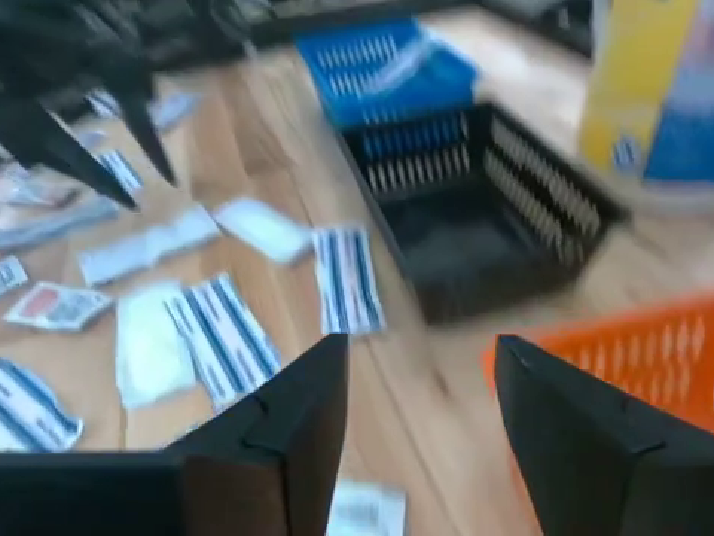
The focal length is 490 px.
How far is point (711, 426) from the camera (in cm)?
19.6
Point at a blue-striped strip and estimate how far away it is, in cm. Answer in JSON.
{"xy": [345, 276], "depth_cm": 28.4}
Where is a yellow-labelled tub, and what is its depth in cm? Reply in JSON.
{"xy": [687, 90], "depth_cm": 25.1}
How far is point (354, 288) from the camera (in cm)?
27.6
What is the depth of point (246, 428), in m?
0.064
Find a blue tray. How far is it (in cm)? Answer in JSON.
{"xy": [384, 67], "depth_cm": 46.1}
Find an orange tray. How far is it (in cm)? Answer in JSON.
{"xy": [687, 389], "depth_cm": 20.1}
